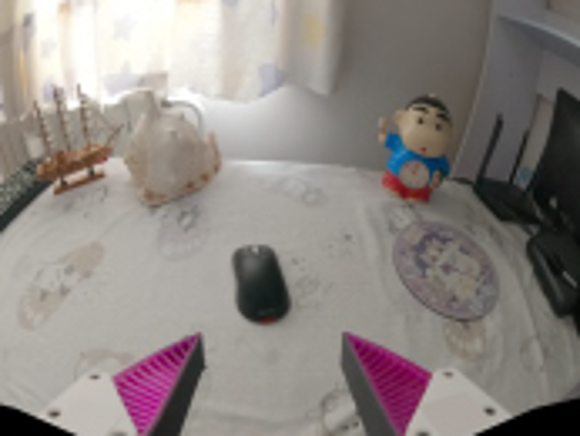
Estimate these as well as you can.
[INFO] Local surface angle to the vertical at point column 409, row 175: 0 deg
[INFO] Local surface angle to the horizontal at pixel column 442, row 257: 2 deg
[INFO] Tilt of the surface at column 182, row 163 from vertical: 3 deg
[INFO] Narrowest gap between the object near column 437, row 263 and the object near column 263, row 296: 189 mm
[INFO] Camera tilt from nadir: 51 deg
